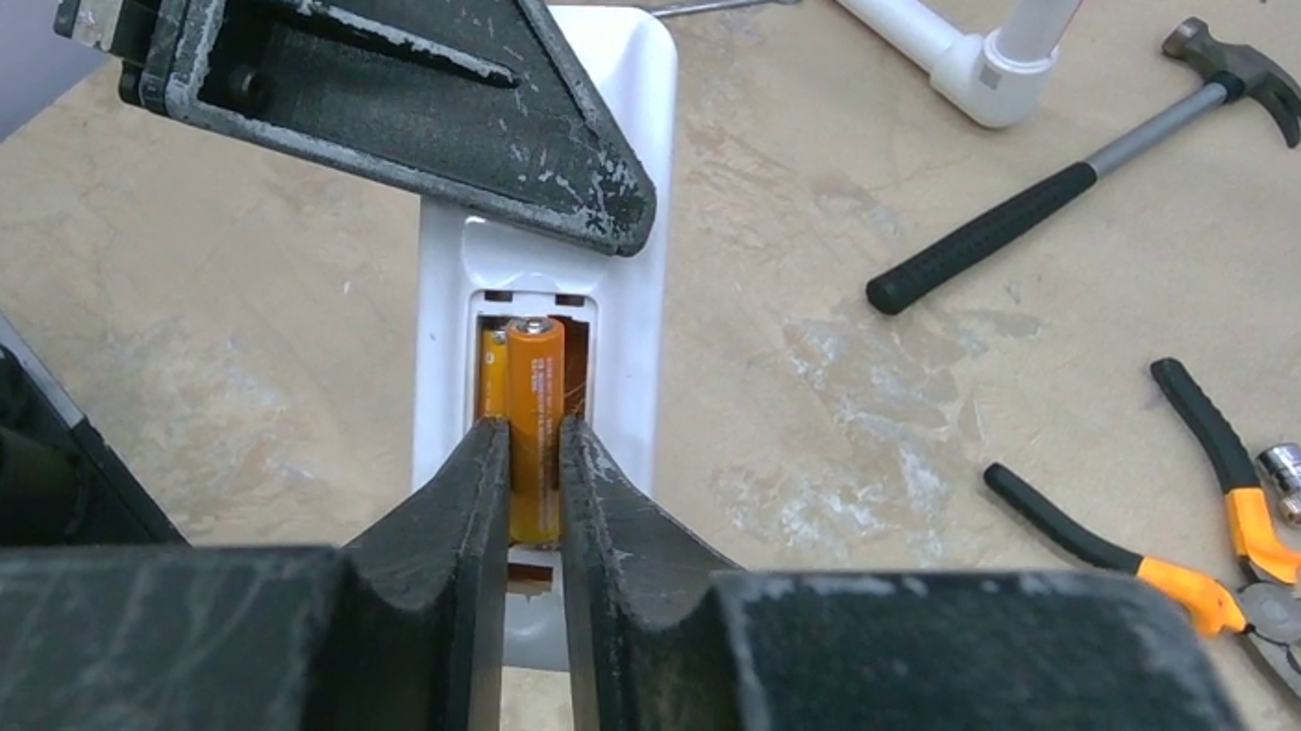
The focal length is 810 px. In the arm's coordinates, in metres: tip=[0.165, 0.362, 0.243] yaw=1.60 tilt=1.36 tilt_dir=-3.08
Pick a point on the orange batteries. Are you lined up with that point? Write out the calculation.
Orange batteries: at (493, 380)
Where the gripper would land if lowered straight down: (535, 439)
Offset right in the image: about -0.008 m
Offset up in the image: about 0.011 m
Image right, in the arm's axes = (cos(yaw), sin(yaw)) = (cos(1.60), sin(1.60)) = (-0.029, 1.000)
Image up, in the arm's axes = (-sin(yaw), cos(yaw)) = (-1.000, -0.029)
Move = offset right * image right + offset up * image up = -0.008 * (-0.029, 1.000) + 0.011 * (-1.000, -0.029) = (-0.011, -0.008) m
New position = tip + move = (0.165, 0.362) + (-0.011, -0.008) = (0.154, 0.354) m
Distance to move = sqrt((-0.011)^2 + (-0.008)^2) = 0.014 m
Lined up (within 0.02 m)? 0.014 < 0.02, so yes
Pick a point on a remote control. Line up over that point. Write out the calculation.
Remote control: at (635, 86)
Where the gripper would land if lowered straight down: (535, 439)
Offset right in the image: about 0.025 m
Offset up in the image: about 0.056 m
Image right, in the arm's axes = (cos(yaw), sin(yaw)) = (cos(1.60), sin(1.60)) = (-0.029, 1.000)
Image up, in the arm's axes = (-sin(yaw), cos(yaw)) = (-1.000, -0.029)
Move = offset right * image right + offset up * image up = 0.025 * (-0.029, 1.000) + 0.056 * (-1.000, -0.029) = (-0.057, 0.023) m
New position = tip + move = (0.165, 0.362) + (-0.057, 0.023) = (0.108, 0.385) m
Distance to move = sqrt((-0.057)^2 + 0.023^2) = 0.061 m
Lined up already (within 0.02 m)? 0.061 >= 0.02, so no
